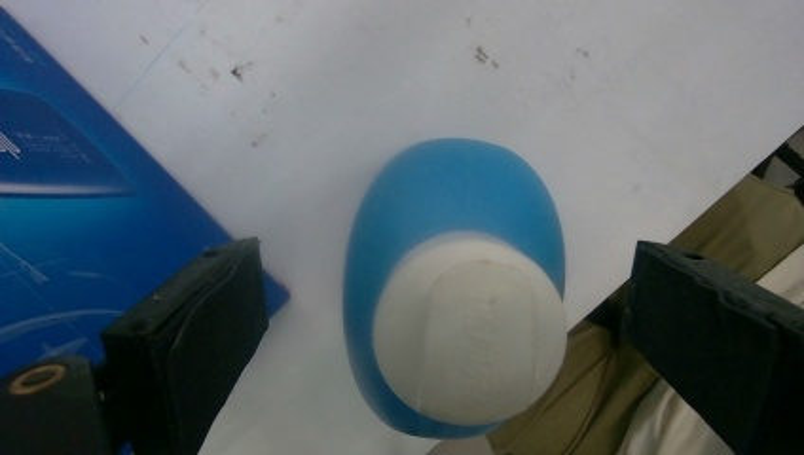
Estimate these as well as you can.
With the gripper opened to 7.3 centimeters, will the white cap fit between the fingers? Write 1 for yes and 0 for no.
1
What distance separates the blue box at <105, 226> from the white cap at <471, 319>? No need to be exact. Answer in a sentence.
It comes to 18 centimeters.
Find the depth of the blue box. No need to be exact. Tell me briefly.
17 centimeters from the camera.
